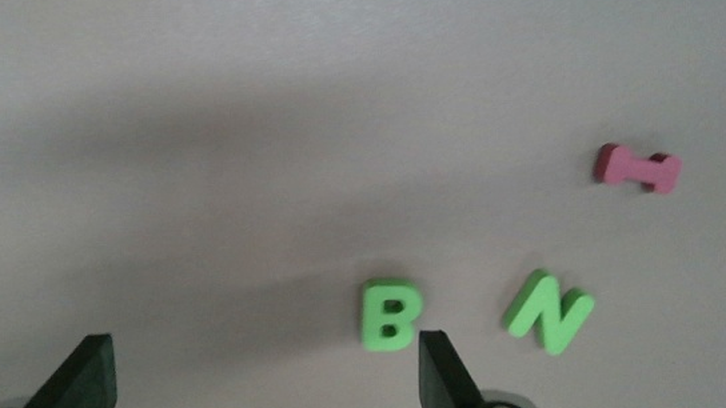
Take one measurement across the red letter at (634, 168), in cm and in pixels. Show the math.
Physical span ≈ 3.4 cm
Edges: (596, 160), (677, 177)
Span in pixels = √((677 - 596)² + (177 - 160)²) = 83 px
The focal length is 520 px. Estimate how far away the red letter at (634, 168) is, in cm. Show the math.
Depth = focal length · physical span / span in pixels = 520 · 3.4 / 83 = 21.3 cm
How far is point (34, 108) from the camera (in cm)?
20.4
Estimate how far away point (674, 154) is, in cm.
22.4
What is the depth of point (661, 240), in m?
0.232
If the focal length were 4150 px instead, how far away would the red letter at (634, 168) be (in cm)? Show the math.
Depth = focal length · physical span / span in pixels = 4150 · 3.4 / 83 = 170.0 cm
